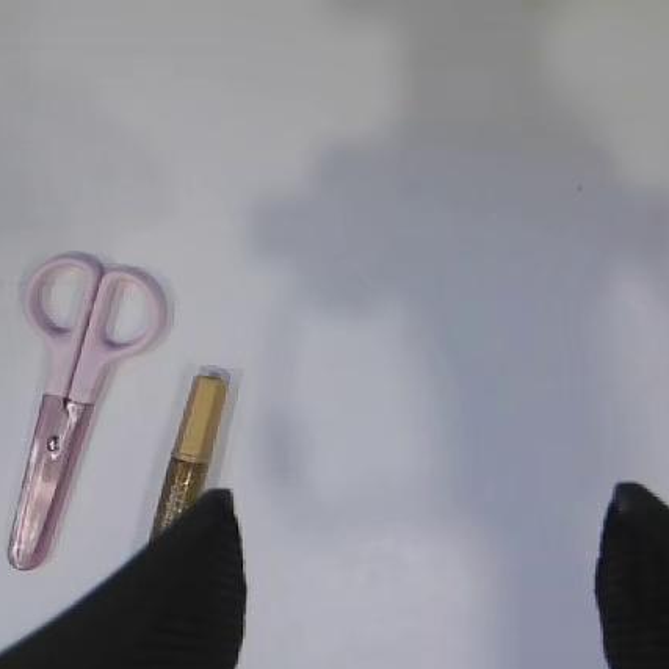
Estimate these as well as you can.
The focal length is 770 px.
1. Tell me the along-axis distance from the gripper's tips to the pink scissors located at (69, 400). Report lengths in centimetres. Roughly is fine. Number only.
17
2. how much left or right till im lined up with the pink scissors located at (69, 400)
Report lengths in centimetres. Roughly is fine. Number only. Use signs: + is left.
+13
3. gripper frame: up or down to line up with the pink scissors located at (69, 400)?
down
